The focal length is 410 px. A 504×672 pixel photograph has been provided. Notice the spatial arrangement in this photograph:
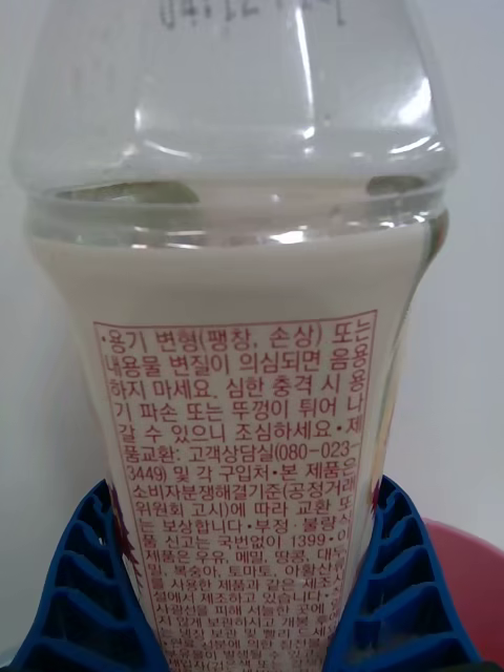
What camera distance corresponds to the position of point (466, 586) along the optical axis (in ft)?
0.83

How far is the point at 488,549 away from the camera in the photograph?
9.80 inches
